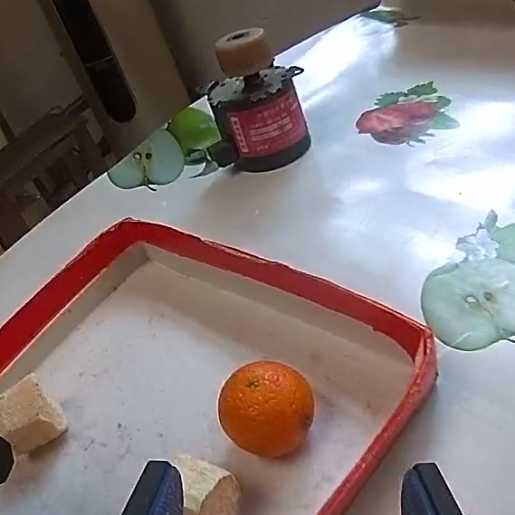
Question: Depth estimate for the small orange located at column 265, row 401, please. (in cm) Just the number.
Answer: 19.9

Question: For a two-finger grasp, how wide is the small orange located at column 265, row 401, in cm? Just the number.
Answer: 3.6

